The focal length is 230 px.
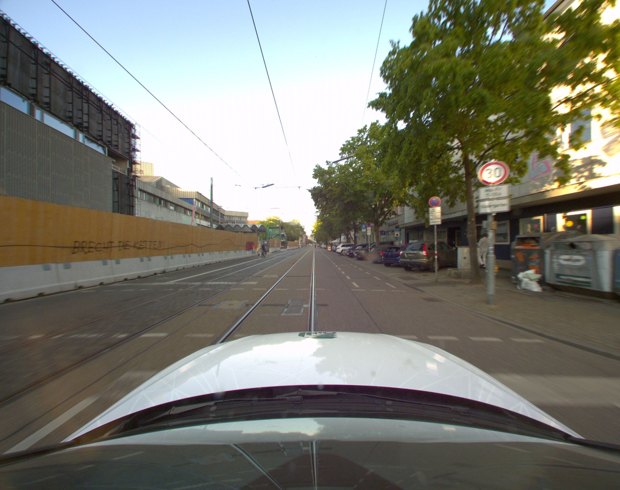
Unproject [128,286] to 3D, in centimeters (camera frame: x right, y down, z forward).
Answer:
(-739, 166, 920)

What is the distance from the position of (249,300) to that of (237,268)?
9.35m

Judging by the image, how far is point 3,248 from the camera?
6594 millimetres

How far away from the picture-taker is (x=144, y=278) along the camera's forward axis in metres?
11.7

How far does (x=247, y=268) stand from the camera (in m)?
15.5

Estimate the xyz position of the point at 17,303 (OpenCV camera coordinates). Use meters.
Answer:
(-8.47, 1.70, 6.62)

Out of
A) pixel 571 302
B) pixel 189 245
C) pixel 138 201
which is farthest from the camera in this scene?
pixel 138 201

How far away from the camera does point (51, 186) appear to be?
2204 centimetres

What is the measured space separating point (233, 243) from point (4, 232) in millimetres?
18912

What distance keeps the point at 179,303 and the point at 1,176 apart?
2470 centimetres

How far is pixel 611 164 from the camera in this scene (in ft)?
26.7

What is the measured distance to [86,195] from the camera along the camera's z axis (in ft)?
86.1

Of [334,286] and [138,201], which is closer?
[334,286]

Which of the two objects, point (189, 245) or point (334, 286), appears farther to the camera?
point (189, 245)

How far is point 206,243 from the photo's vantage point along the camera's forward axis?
19055 millimetres

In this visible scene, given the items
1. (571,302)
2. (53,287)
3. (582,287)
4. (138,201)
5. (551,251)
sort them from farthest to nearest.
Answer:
(138,201), (53,287), (551,251), (582,287), (571,302)

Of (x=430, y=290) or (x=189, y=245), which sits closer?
(x=430, y=290)

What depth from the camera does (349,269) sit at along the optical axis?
14.8m

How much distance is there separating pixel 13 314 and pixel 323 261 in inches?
700

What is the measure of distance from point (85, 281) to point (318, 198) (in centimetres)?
1845

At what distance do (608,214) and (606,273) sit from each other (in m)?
4.84

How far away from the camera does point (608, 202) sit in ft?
27.1

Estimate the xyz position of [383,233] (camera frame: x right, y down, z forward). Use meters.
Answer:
(10.20, -1.44, 34.28)
